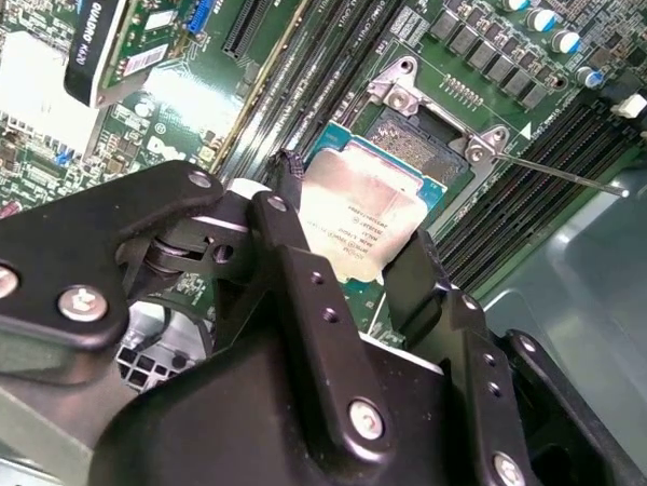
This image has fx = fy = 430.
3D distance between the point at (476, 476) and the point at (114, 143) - 213 mm
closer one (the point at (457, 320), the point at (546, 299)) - The point at (457, 320)
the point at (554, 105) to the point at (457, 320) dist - 138 mm
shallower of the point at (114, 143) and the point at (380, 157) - The point at (380, 157)
